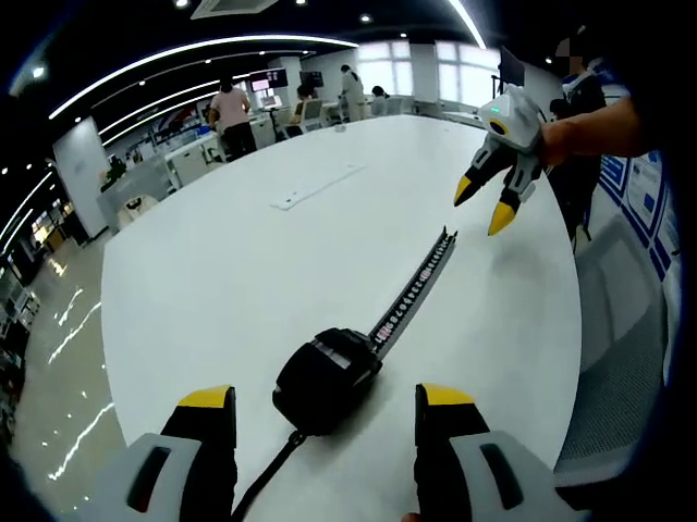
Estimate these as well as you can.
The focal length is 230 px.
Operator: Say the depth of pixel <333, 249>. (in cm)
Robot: 34 centimeters
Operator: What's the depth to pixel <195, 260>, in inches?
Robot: 14 inches
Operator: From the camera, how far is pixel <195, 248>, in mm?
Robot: 397 millimeters
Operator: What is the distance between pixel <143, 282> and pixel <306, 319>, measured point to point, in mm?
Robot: 363 millimeters
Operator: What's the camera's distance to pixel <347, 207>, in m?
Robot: 0.43 meters
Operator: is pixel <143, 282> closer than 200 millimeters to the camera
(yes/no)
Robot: No
